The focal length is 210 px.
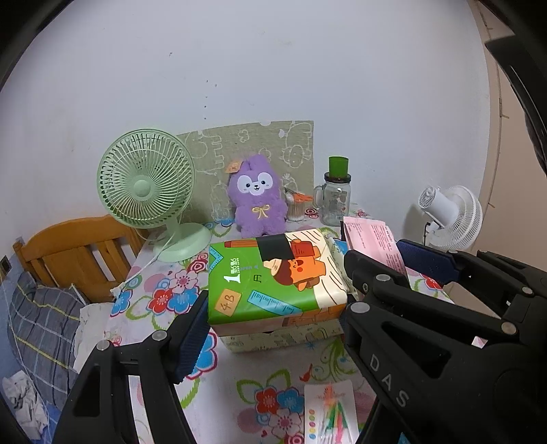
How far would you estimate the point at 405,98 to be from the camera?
51.7cm

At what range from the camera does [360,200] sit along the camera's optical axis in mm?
713

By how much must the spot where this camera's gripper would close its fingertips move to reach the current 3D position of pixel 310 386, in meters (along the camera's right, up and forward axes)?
(0.047, -0.163, 0.098)

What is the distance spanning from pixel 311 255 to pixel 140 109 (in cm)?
63.0

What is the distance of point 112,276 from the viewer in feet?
2.172

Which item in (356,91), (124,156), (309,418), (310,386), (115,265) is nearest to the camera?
(309,418)

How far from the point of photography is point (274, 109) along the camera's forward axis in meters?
0.508

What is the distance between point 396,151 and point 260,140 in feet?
1.610

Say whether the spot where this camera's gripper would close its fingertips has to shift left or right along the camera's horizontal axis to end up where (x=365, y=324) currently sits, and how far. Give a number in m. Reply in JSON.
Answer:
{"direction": "right", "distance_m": 0.030}

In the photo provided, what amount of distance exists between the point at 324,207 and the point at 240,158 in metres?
0.277

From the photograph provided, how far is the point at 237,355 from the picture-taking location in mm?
283

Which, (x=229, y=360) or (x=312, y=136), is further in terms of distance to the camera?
(x=312, y=136)

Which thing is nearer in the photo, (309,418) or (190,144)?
(309,418)

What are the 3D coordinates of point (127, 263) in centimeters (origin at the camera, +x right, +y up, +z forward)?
(-56.1, -9.1, 64.9)

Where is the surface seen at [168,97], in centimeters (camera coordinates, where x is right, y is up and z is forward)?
(-29.6, 38.9, 42.5)

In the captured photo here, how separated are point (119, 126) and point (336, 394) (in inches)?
31.22

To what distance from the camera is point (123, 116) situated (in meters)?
0.412

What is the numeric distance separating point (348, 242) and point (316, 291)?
5.9cm

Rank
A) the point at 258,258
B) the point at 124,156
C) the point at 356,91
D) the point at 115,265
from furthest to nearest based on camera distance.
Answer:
1. the point at 115,265
2. the point at 356,91
3. the point at 124,156
4. the point at 258,258

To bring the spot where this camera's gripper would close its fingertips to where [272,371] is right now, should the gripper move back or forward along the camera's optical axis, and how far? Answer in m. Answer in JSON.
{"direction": "forward", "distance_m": 0.129}

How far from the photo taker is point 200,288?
1.345 ft

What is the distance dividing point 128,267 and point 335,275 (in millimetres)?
811

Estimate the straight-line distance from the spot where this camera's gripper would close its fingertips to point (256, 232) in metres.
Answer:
0.412

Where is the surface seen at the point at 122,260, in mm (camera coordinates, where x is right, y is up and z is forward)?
(-564, -79, 624)

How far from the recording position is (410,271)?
15.84 inches

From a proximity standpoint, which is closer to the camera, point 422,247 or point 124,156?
point 422,247

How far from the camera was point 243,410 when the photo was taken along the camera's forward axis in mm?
208
